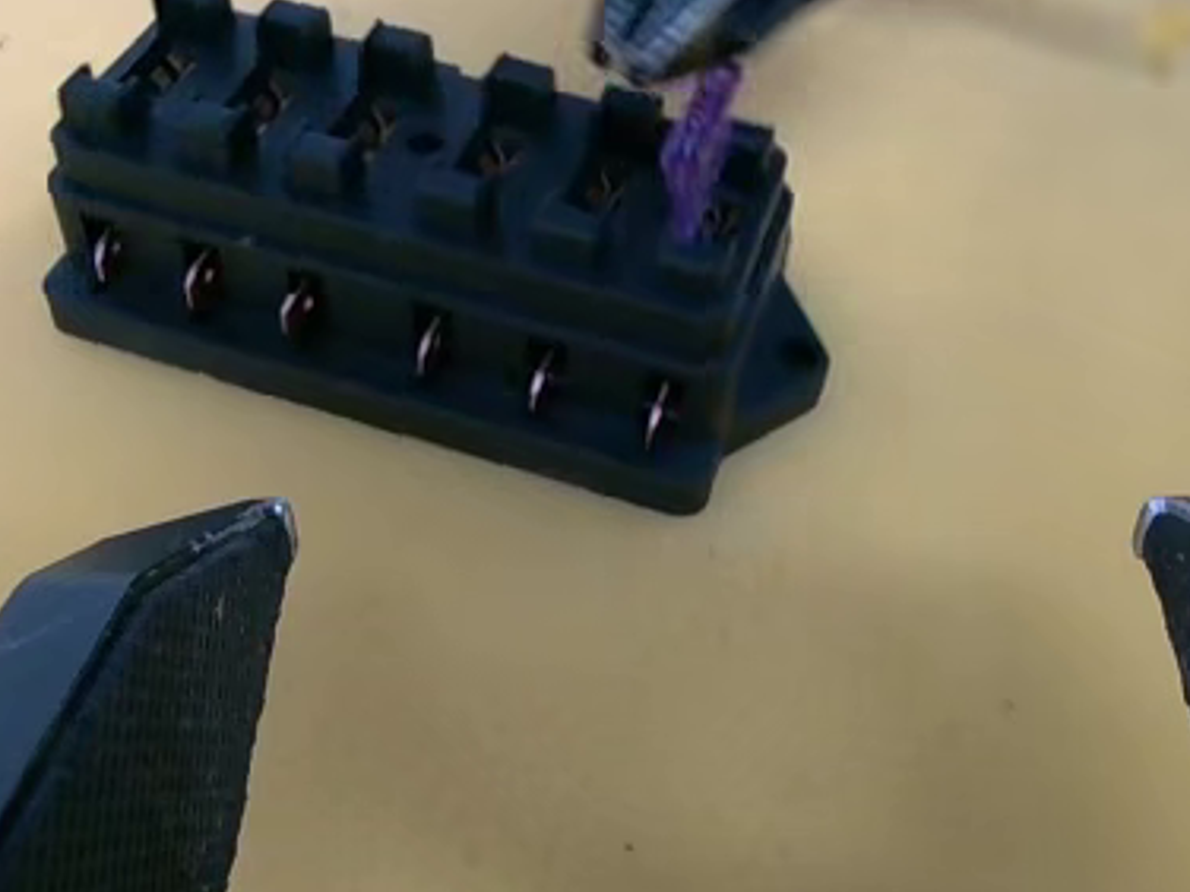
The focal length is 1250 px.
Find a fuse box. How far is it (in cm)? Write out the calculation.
Pixel: (419, 267)
Opposite edges: (53, 134), (821, 350)
Size in pixels = √((821 − 53)² + (350 − 134)²) = 798 px
Actual size ≈ 10.4 cm
Depth = focal length × actual size / size in pixels = 1250 × 10.4 / 798 = 16.3 cm
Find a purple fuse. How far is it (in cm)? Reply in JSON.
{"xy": [701, 159], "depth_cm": 15.1}
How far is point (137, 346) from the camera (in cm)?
17.3
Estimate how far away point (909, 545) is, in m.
0.159
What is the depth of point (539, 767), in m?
0.137
